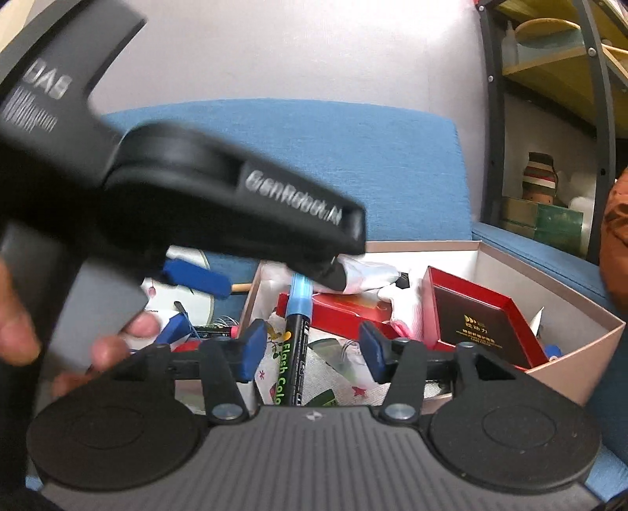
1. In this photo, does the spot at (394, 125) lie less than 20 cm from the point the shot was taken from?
No
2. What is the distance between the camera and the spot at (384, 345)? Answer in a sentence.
The camera's distance to the spot at (384, 345) comes out to 10.3 cm.
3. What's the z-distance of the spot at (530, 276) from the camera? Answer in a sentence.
The z-distance from the camera to the spot at (530, 276) is 27.2 cm.
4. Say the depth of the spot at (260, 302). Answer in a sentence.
The range from the camera to the spot at (260, 302) is 23.5 cm.
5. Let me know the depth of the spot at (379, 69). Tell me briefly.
The depth at the spot at (379, 69) is 44.6 cm.
